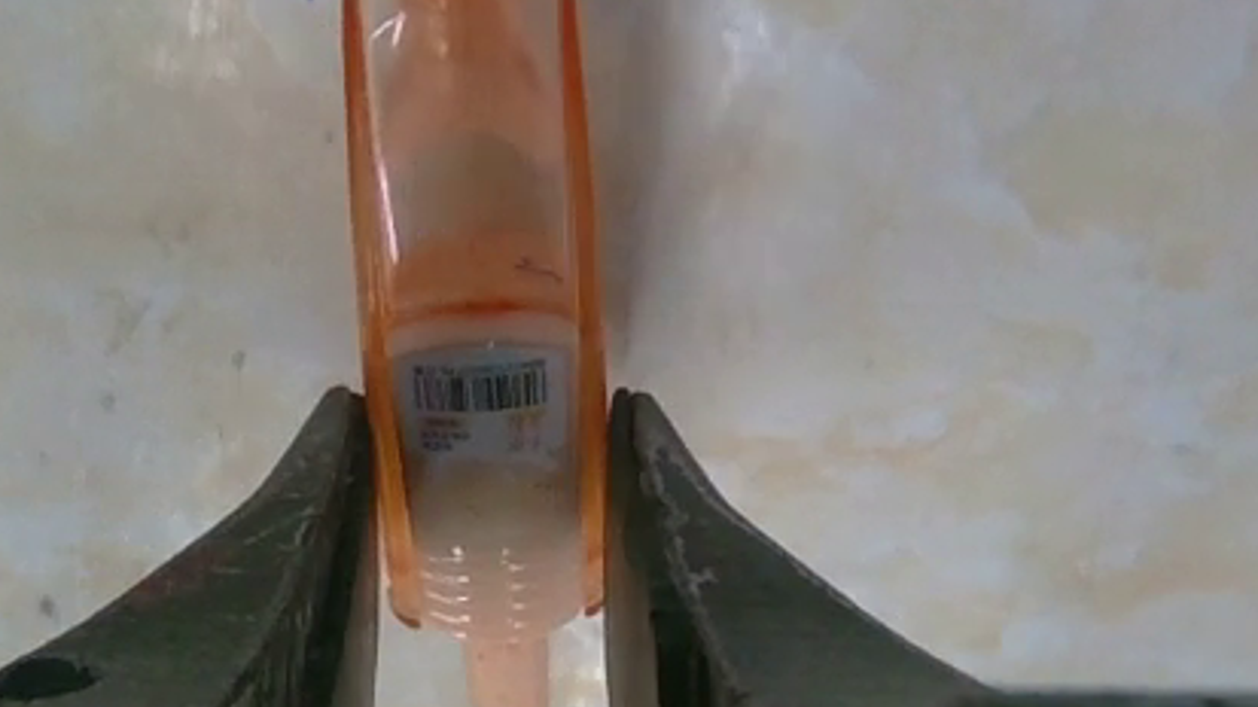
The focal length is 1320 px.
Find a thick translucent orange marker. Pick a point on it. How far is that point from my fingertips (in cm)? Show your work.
Where the fingertips would meet: at (504, 420), depth ≈ 14.9 cm
Thick translucent orange marker: at (461, 53), depth ≈ 11.5 cm
Ahead = object depth - fingertip depth = 11.5 - 14.9 = -3.4 cm
Right of the fingertips ≈ -0.3 cm
Down from the fingertips ≈ -3.6 cm
Straight-line distance = √(ahead² + right² + down²) = √((-3.4)² + (-0.3)² + (-3.6)²) = 5.0 cm
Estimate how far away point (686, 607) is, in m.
0.09
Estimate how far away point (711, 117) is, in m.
0.14
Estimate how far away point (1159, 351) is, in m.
0.16
